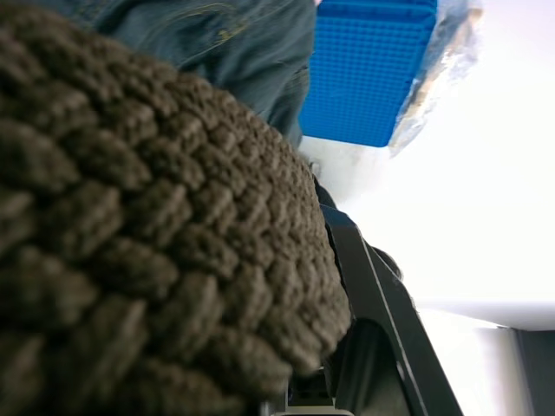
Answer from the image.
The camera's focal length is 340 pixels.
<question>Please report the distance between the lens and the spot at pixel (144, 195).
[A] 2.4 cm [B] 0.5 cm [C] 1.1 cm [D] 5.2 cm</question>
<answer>[D]</answer>
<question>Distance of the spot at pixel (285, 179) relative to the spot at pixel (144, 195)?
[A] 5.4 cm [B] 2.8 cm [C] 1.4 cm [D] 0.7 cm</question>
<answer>[B]</answer>
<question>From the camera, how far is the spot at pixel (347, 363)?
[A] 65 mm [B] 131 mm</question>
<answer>[A]</answer>
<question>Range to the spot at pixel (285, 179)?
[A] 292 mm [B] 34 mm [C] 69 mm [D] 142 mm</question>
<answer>[C]</answer>
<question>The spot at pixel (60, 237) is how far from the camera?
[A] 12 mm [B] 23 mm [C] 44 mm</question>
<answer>[C]</answer>
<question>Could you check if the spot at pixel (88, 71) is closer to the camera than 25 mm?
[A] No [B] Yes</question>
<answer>[A]</answer>
